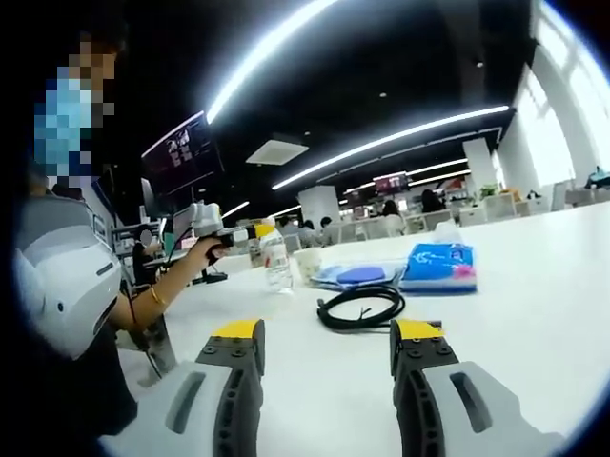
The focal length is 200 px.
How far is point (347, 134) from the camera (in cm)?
373.7
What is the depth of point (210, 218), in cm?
38.1
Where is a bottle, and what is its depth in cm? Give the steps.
Location: (276, 262)
Endpoints: (269, 232), (282, 290)
Span in the image = sqrt((282 - 269)^2 + (290 - 232)^2) = 59 px
Actual span ≈ 13.5 cm
Distance from the camera = focal length * actual span / span in the image = 200 * 13.5 / 59 = 45.8 cm
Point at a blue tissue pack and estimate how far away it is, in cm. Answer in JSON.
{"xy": [439, 268], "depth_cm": 27.5}
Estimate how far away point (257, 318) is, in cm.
32.7
